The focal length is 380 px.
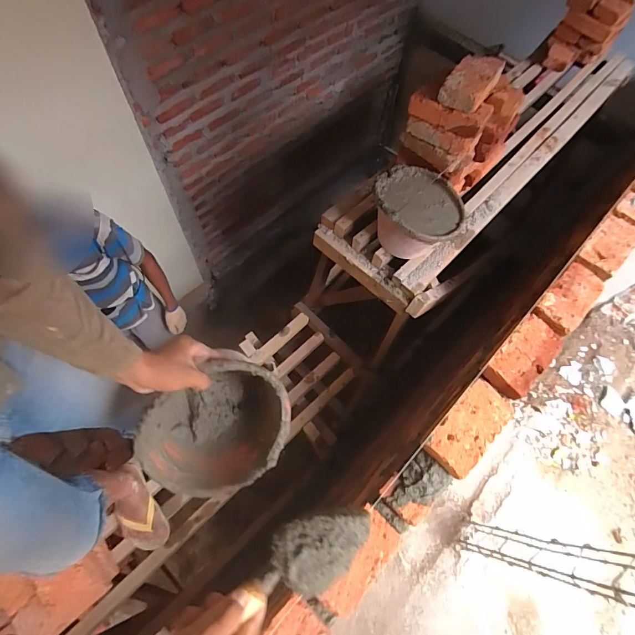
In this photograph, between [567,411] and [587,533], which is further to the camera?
[567,411]

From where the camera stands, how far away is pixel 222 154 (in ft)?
6.005

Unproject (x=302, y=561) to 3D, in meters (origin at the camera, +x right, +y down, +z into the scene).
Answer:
(-0.019, 0.301, 0.465)

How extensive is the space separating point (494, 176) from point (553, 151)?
10.67 inches

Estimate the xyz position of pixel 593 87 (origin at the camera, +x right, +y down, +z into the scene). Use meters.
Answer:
(1.113, -0.929, 1.520)

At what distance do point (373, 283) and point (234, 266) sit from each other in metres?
1.599

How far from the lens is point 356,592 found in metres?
0.704

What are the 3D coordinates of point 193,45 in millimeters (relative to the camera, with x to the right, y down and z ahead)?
(-453, -991, 1371)

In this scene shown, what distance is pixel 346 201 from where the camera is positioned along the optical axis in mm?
1203

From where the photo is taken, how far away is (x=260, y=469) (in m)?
0.635

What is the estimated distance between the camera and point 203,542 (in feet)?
6.400

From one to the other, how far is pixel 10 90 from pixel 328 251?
137.2 centimetres

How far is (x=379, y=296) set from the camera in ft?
3.740

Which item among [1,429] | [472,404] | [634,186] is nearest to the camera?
[1,429]

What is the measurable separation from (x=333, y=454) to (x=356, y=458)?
122 mm

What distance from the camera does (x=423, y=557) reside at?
1.969 meters

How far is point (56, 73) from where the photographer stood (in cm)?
135.2

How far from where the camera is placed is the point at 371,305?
7.918ft

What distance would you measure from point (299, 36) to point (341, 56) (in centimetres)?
36.8

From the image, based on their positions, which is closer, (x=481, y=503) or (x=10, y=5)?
(x=10, y=5)

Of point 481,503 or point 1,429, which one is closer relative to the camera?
point 1,429

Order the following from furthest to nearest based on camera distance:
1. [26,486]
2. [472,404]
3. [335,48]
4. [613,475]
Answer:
1. [613,475]
2. [335,48]
3. [472,404]
4. [26,486]

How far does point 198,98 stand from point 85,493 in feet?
4.829
